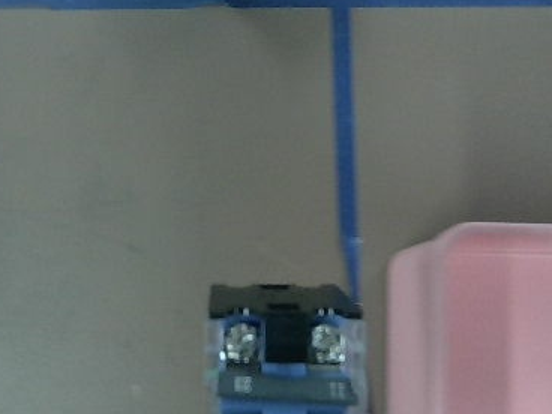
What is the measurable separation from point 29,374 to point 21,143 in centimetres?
11.6

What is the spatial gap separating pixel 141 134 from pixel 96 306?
0.293 ft

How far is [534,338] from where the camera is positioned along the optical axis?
1.167 ft

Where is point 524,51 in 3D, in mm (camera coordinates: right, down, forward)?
(124, -78, 367)

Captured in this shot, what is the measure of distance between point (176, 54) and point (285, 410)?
0.256m

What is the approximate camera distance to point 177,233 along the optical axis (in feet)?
1.137

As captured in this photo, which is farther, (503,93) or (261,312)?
(503,93)

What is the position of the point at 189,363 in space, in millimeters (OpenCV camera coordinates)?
(-43, 78, 342)

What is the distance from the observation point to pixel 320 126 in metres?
0.356

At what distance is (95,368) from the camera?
1.111 ft

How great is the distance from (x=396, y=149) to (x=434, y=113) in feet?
0.086

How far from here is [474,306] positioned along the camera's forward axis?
0.354 metres

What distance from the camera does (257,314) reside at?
13.7 cm

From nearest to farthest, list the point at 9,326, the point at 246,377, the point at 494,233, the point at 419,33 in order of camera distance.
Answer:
1. the point at 246,377
2. the point at 494,233
3. the point at 9,326
4. the point at 419,33

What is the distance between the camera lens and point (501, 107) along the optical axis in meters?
0.364

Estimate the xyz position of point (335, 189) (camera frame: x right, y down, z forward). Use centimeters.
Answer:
(2.9, -0.8, 35.5)

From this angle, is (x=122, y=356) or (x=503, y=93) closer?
(x=122, y=356)

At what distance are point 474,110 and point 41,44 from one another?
22.0 cm

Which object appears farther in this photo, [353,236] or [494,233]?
[353,236]

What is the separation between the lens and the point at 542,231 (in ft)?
0.908

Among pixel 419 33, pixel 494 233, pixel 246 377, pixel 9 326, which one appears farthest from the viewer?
pixel 419 33

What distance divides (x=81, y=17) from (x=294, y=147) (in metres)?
0.125

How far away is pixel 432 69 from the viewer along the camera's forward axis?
36.2cm
